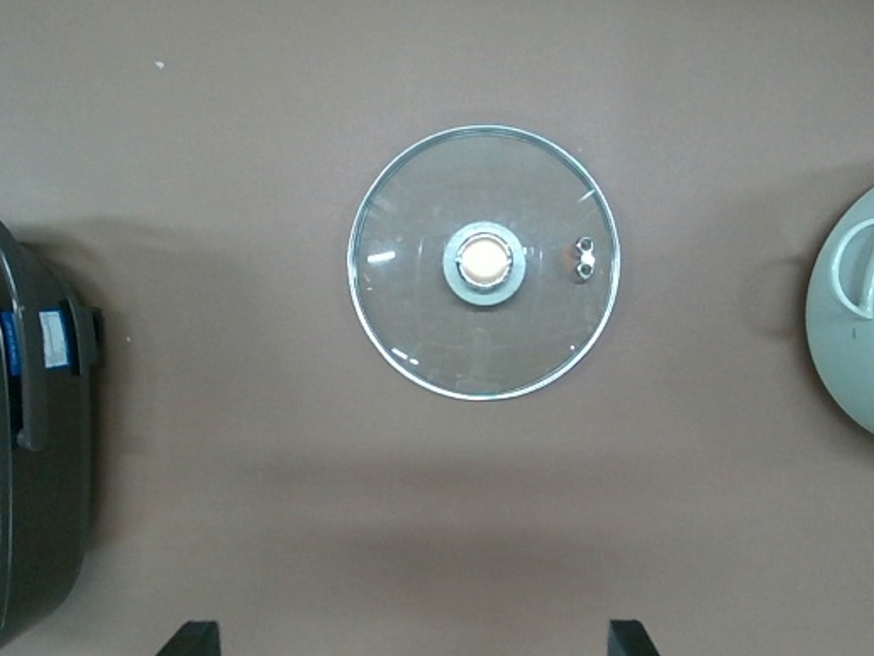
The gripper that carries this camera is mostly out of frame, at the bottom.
The forward offset of the lid from the gripper's fingertips along the gripper's axis is 40 cm.
With the gripper as reference, the lid sits to the right.
